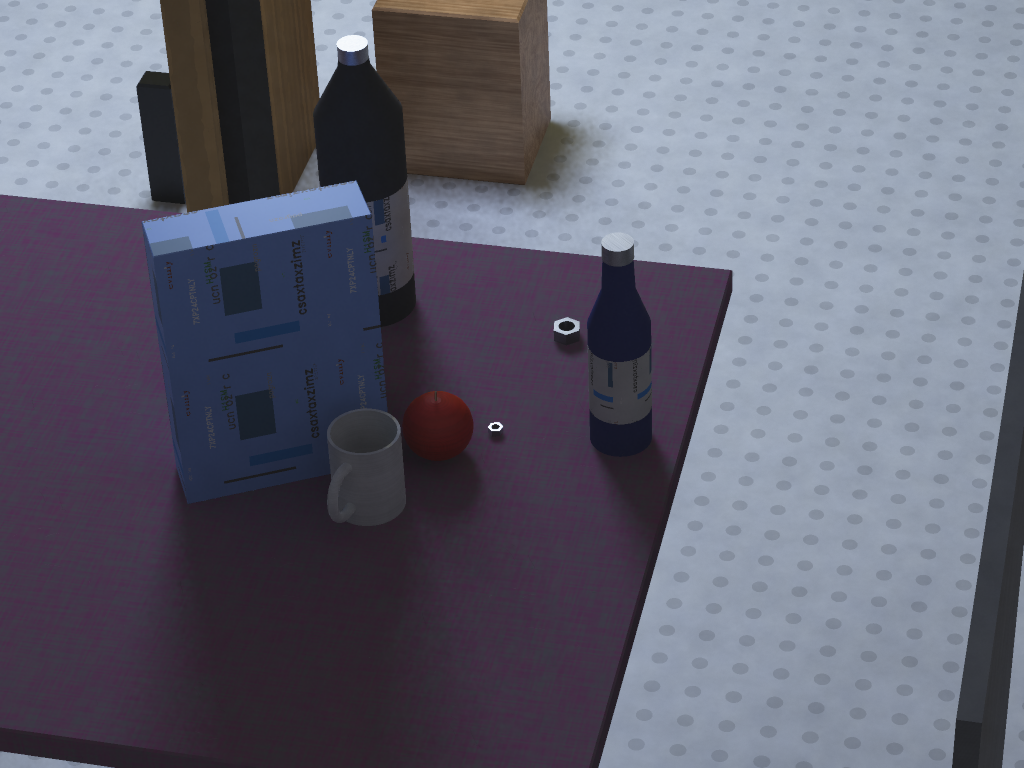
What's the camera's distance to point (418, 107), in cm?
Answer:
around 448 cm
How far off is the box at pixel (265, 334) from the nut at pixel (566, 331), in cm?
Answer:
around 38 cm
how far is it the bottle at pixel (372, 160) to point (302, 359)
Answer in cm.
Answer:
around 25 cm
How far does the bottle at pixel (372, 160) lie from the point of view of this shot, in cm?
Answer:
around 280 cm
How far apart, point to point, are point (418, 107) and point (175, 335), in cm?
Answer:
around 193 cm
